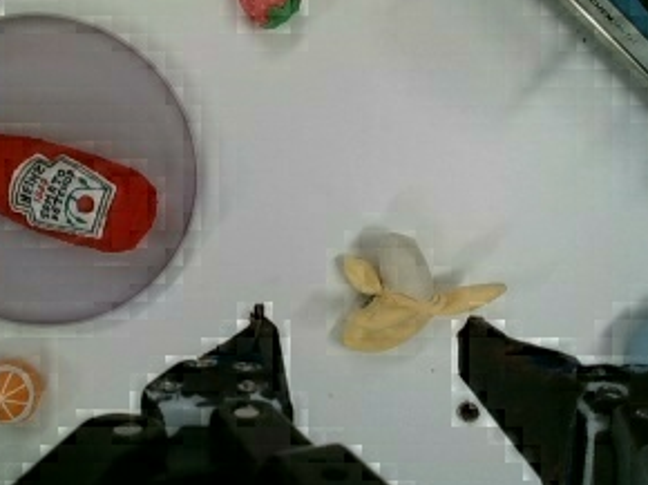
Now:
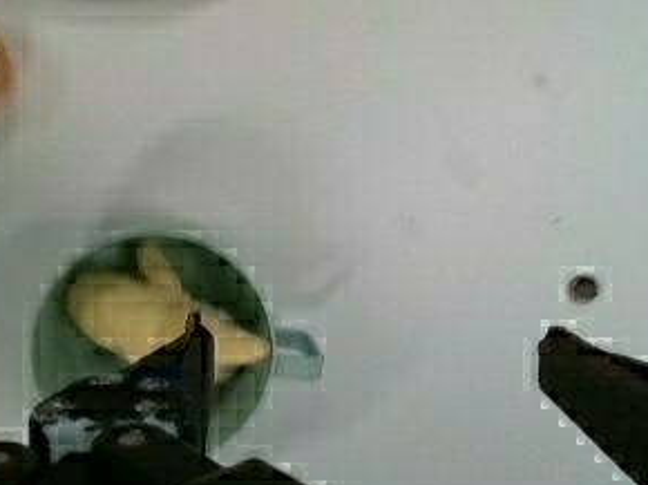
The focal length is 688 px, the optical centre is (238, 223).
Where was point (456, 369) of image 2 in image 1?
[441, 41]
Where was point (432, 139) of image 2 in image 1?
out of view
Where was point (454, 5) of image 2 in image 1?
out of view
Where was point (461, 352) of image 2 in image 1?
[441, 29]
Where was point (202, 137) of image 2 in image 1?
out of view
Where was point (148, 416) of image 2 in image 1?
on the gripper
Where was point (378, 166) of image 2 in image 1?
out of view
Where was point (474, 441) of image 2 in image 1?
[463, 82]
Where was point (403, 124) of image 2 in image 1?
out of view
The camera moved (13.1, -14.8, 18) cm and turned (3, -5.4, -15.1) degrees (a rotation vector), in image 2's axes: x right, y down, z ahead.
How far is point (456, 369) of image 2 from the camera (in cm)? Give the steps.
In image 1: (441, 41)
Lens distortion: small
Without the rotation = (441, 41) rotated by (-3, 5.4, 15.1) degrees = (548, 142)
Shift in y = 142 - 369 = -227 px
Pixels from centre = 142 - 223 = -81 px
Depth = (focal length · move down - pixels from centre · move ahead) / shift = (688 · (-14.8) - (-81) · 18) / (-227) = (-10182.4 - (-1458)) / (-227) = -8724.4 / (-227) = 38.4 cm
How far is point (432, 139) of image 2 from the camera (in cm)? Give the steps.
In image 1: out of view, so can't triangulate
Depth by eye ≈ 39.5 cm
